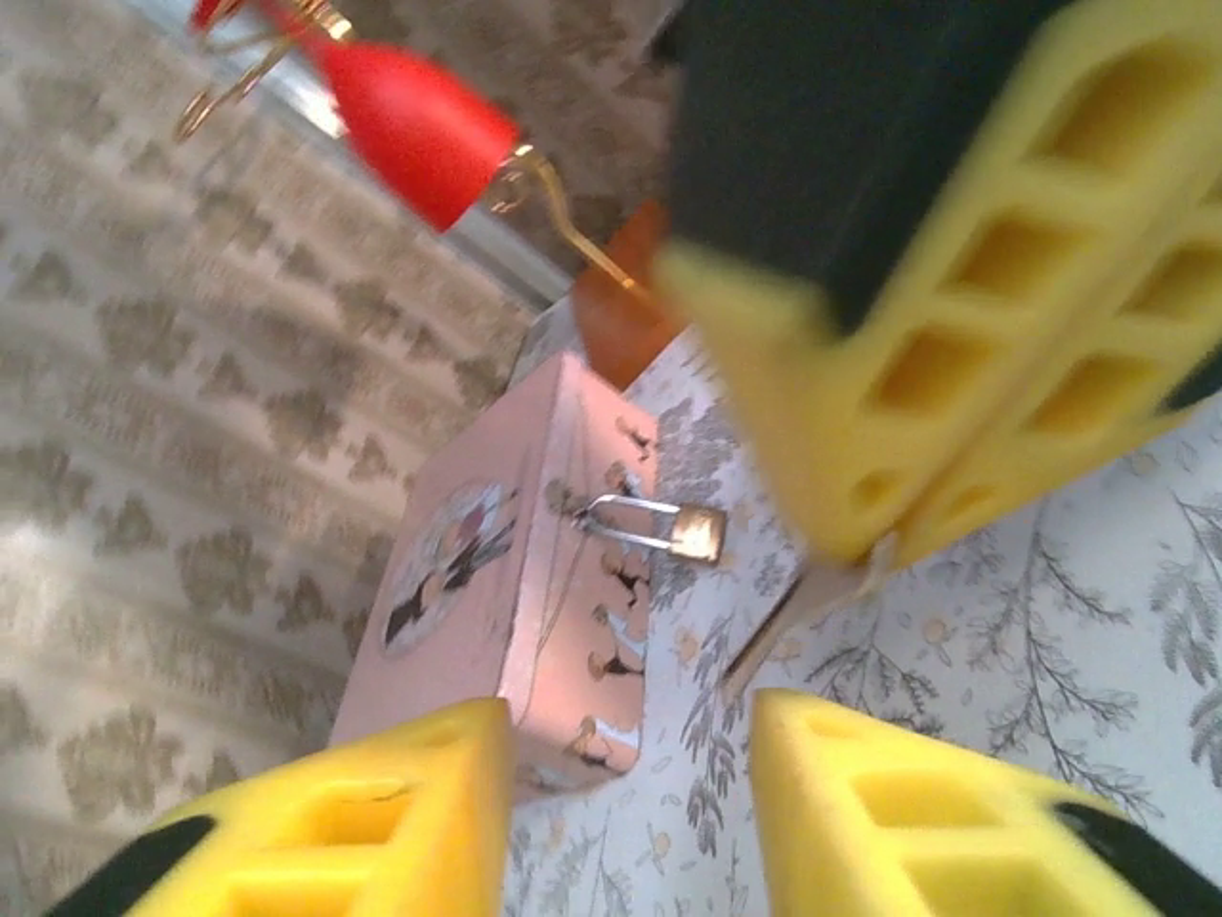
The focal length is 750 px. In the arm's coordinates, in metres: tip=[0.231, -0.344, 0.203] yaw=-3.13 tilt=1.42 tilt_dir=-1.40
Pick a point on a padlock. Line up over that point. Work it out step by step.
Padlock: pixel (692, 533)
Going straight down, the gripper lands: below the picture
Offset right in the picture: about -0.111 m
Offset up in the picture: about 0.223 m
Picture right, in the arm's axes = (cos(yaw), sin(yaw)) = (cos(-3.13), sin(-3.13)) = (-1.000, -0.012)
Picture up, in the arm's axes = (-sin(yaw), cos(yaw)) = (0.012, -1.000)
Move = offset right * picture right + offset up * picture up = -0.111 * (-1.000, -0.012) + 0.223 * (0.012, -1.000) = (0.114, -0.222) m
Target = tip + move = (0.231, -0.344) + (0.114, -0.222) = (0.345, -0.566) m
Distance to move = sqrt(0.114^2 + (-0.222)^2) = 0.250 m
Already lined up (within 0.02 m)? 0.250 >= 0.02, so no
